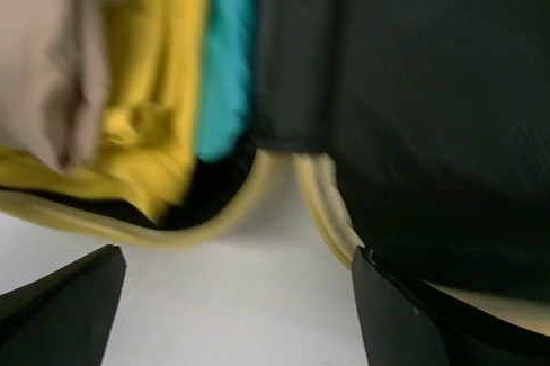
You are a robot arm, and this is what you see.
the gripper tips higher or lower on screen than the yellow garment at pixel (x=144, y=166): lower
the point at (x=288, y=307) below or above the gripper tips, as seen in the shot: below
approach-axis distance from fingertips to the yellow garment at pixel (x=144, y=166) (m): 0.12
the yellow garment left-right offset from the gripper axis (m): 0.07 left
